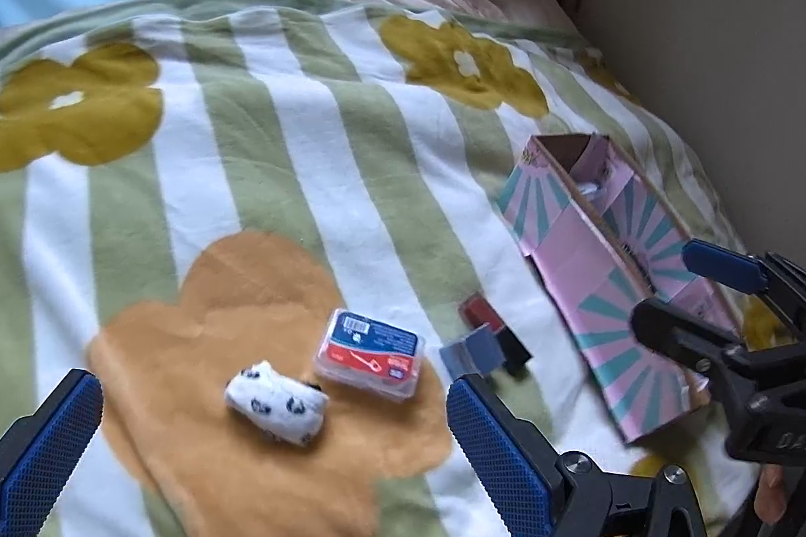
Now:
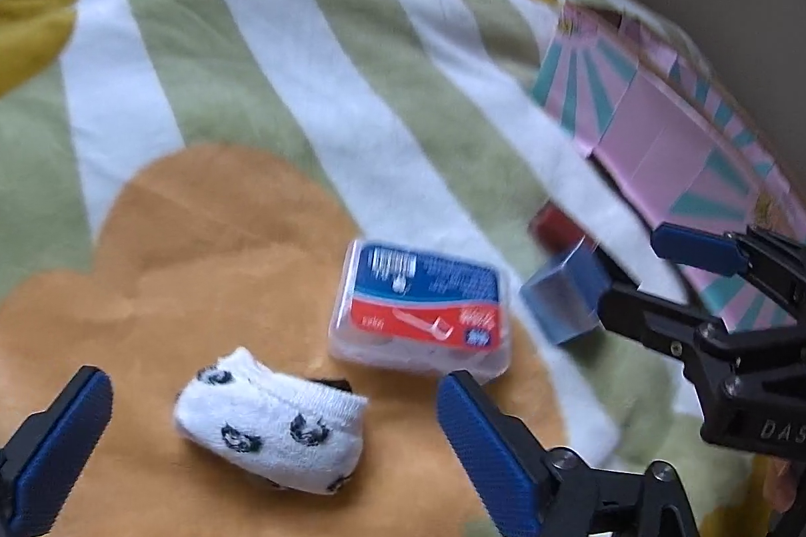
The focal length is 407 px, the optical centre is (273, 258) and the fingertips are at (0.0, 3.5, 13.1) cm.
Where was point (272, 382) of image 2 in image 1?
[280, 380]
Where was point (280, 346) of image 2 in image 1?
[286, 362]
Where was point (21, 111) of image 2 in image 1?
[124, 180]
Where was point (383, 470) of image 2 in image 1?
[333, 438]
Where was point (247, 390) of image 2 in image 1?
[266, 382]
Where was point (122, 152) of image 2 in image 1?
[199, 229]
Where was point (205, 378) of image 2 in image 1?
[245, 374]
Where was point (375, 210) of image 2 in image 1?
[354, 288]
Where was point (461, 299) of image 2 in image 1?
[391, 351]
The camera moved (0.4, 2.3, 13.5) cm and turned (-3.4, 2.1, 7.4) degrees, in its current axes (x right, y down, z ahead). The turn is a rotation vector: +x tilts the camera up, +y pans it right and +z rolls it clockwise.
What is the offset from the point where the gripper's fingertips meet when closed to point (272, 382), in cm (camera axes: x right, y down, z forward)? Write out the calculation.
Same point in image 1: (280, 380)
Lens distortion: too large to triangulate
Depth by eye ≈ 13.8 cm
Right of the camera = (x - centre x) × depth / focal length = (272 - 273) × 13.8 / 407 = 0.0 cm
Down from the camera = (y - centre y) × depth / focal length = (382 - 258) × 13.8 / 407 = 4.2 cm
From the fingertips = (right, down, depth) - fingertips = (0.0, 4.2, 13.8) - (0.0, 3.5, 13.1) = (0.0, 0.7, 0.7) cm
If I closed now, would that point be between the fingertips? maybe
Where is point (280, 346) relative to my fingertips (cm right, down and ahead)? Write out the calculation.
Same point in image 1: (286, 362)
Lens distortion: too large to triangulate
Depth by eye ≈ 17.3 cm
Right of the camera = (x - centre x) × depth / focal length = (280 - 273) × 17.3 / 407 = 0.3 cm
Down from the camera = (y - centre y) × depth / focal length = (346 - 258) × 17.3 / 407 = 3.7 cm
From the fingertips = (right, down, depth) - fingertips = (0.3, 3.7, 17.3) - (0.0, 3.5, 13.1) = (0.3, 0.2, 4.2) cm
If I closed now, would that point be between the fingertips? no
